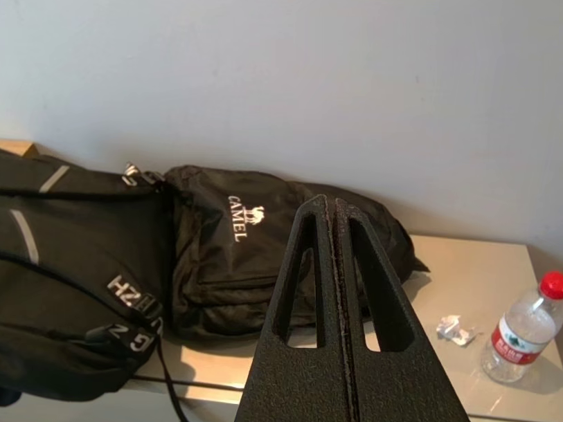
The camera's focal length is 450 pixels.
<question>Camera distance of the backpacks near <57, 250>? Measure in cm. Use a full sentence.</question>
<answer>The estimated depth of the backpacks near <57, 250> from the camera is 58.0 centimetres.</answer>
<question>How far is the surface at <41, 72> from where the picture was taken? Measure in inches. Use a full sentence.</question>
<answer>The depth of the surface at <41, 72> is 29.4 inches.</answer>
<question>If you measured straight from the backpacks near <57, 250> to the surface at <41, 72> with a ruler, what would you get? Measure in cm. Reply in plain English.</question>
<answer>Straight-line distance, the backpacks near <57, 250> to the surface at <41, 72>: 33.7 centimetres.</answer>
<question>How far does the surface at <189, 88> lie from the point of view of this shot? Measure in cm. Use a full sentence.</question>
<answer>In camera coordinates, the surface at <189, 88> has a depth of 72.1 centimetres.</answer>
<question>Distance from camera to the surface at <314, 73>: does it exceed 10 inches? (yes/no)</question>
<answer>Yes.</answer>
